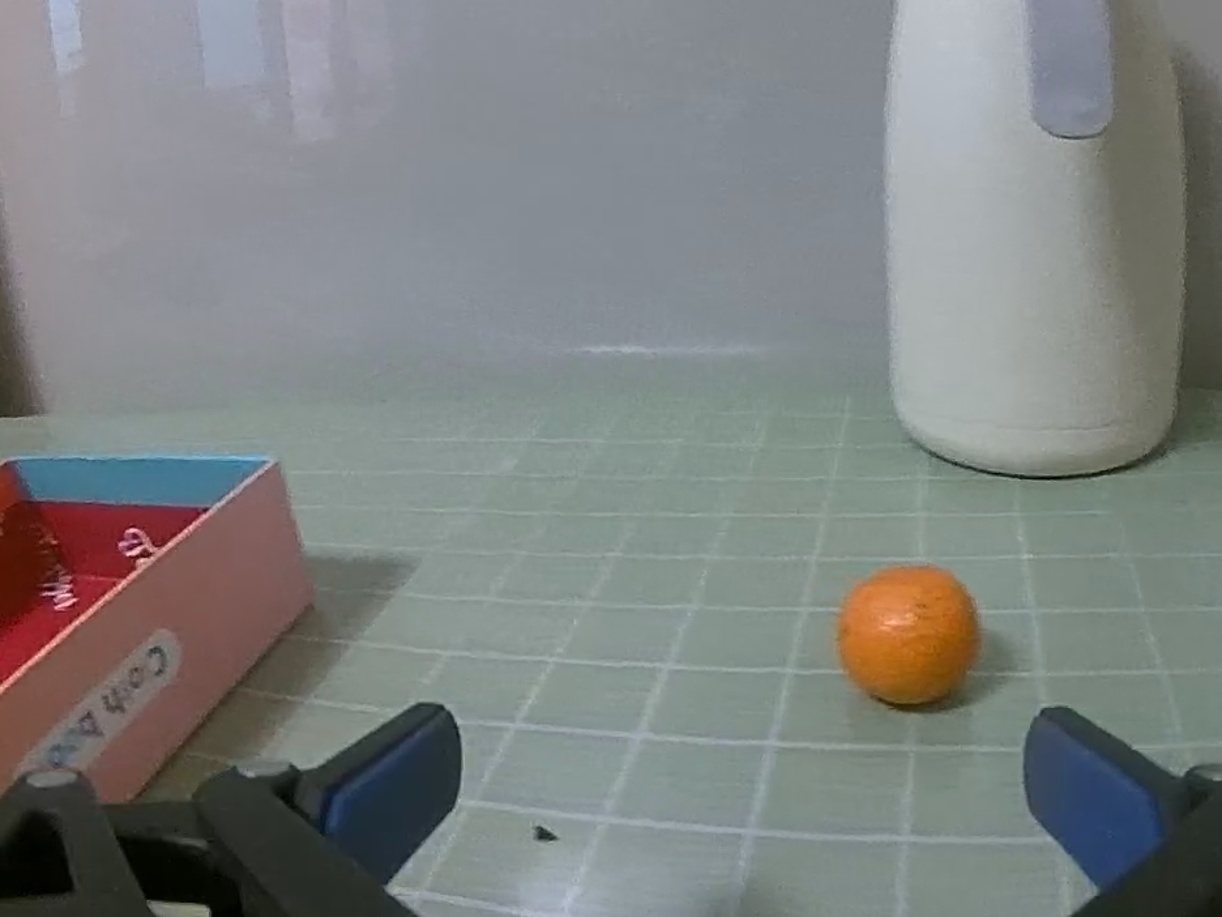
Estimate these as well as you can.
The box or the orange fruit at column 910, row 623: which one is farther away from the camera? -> the box
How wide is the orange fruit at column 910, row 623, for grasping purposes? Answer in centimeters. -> approx. 3.7 cm
